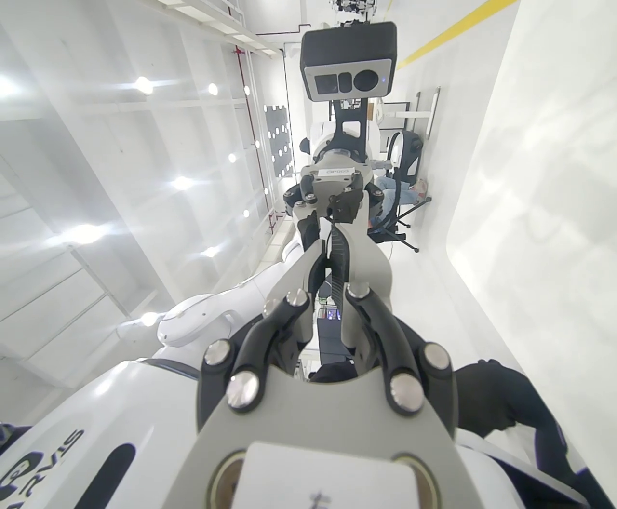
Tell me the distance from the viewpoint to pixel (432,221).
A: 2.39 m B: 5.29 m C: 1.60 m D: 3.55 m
A
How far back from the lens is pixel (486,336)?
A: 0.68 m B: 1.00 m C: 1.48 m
C
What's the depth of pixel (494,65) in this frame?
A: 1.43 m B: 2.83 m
A
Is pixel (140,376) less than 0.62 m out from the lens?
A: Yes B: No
A
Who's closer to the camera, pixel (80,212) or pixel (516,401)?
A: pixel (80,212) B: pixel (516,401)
B
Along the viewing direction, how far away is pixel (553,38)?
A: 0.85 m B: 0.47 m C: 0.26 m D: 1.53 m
C
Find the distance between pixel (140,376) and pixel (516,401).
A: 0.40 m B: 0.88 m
B
